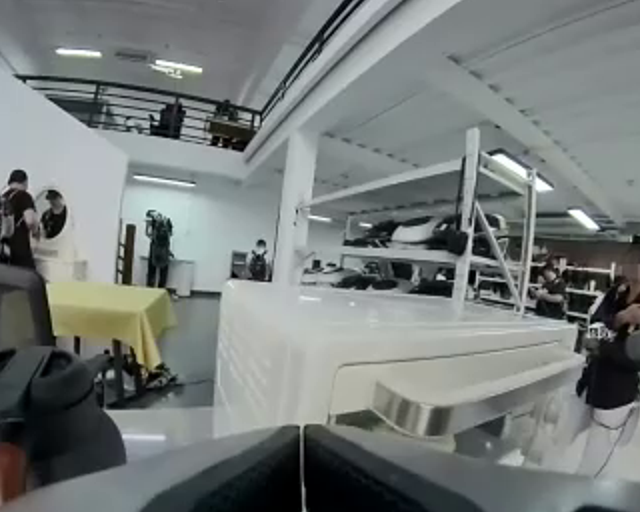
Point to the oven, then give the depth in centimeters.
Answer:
(359,351), 16.4 centimeters

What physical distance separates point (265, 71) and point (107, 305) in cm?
600.3

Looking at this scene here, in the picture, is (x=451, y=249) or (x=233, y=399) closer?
(x=233, y=399)

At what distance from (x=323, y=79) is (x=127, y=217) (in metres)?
4.191

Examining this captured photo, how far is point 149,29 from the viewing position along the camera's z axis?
197.01 inches

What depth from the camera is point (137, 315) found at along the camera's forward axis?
1.108 metres

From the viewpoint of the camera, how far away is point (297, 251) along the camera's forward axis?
2.895 metres

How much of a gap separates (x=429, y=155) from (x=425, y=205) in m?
1.977

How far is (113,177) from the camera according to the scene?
298.4cm

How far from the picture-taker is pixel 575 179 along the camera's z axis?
3.116 meters

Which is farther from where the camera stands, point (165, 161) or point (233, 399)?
point (165, 161)

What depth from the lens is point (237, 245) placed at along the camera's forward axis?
5.687 metres

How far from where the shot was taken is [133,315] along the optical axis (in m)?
1.102

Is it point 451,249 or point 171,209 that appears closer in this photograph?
point 451,249

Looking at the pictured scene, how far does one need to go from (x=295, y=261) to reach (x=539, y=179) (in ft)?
9.029

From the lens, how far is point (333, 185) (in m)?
5.460

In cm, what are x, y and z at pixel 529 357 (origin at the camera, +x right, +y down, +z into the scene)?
(21.3, 9.8, 26.6)

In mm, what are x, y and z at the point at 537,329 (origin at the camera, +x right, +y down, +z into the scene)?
(226, 71, 273)
